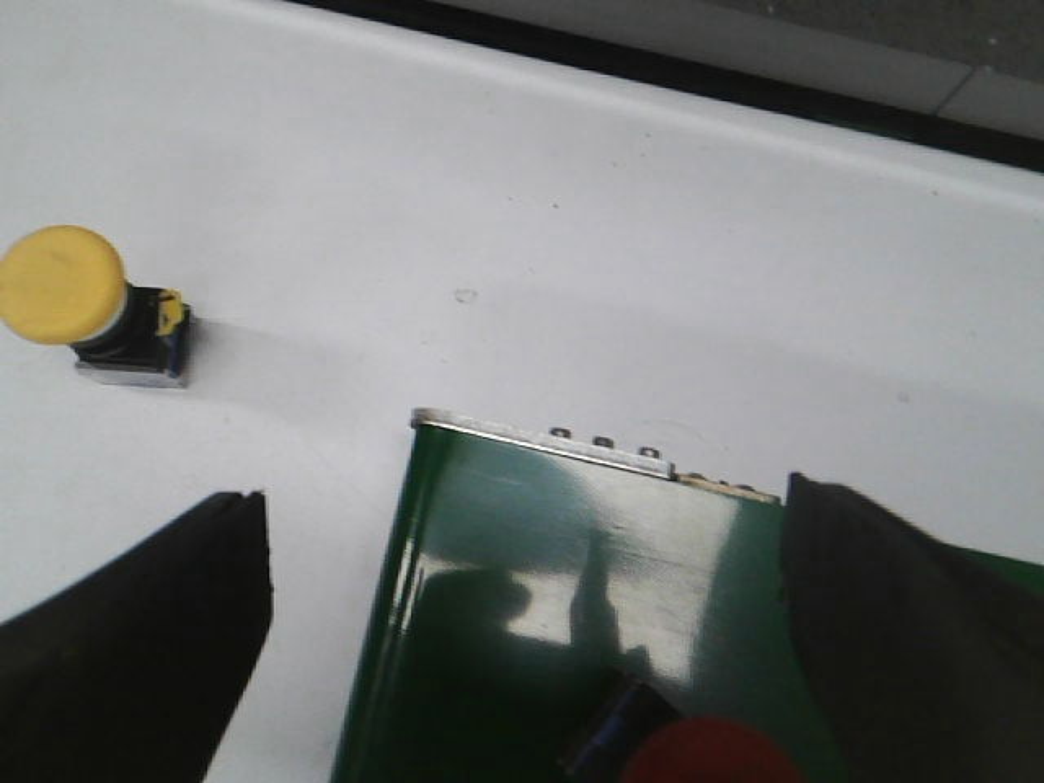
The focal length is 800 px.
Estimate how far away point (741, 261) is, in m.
0.34
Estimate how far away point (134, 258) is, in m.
0.32
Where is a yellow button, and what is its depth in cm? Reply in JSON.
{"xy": [62, 281], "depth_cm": 24.1}
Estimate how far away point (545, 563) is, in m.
0.23
